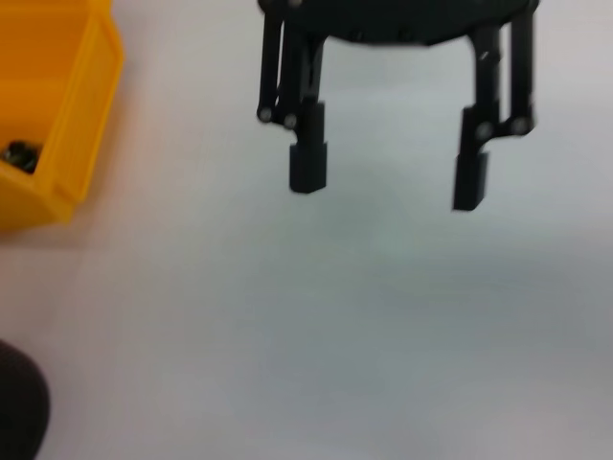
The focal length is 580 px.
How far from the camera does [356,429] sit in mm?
268

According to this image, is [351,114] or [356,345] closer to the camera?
[356,345]

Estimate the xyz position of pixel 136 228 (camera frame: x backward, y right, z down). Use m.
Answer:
(-0.332, -0.093, -0.002)

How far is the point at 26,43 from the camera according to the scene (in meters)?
0.360

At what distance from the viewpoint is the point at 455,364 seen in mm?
278

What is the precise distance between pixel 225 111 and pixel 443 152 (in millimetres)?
137

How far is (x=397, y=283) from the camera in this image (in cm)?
30.1

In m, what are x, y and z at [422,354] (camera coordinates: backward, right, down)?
(-0.282, 0.059, 0.059)

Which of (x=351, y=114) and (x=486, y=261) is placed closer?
(x=486, y=261)

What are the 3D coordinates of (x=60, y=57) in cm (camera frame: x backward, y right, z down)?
(-36.6, -14.8, -10.9)

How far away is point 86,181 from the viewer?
313 mm

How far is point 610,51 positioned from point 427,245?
0.590 feet

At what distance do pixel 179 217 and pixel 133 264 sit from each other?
3.7cm

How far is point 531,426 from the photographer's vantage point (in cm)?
26.2

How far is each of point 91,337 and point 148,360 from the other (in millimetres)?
34

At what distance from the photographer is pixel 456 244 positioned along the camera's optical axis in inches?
12.15

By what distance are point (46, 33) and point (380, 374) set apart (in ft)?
0.907

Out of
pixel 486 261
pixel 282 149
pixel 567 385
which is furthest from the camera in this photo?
pixel 282 149

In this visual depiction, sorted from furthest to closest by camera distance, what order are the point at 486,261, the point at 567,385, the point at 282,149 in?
the point at 282,149
the point at 486,261
the point at 567,385

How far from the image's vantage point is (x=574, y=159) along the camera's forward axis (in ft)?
1.075

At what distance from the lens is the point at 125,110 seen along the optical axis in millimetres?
375

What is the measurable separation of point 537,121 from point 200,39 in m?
0.224

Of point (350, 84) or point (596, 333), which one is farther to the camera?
point (350, 84)
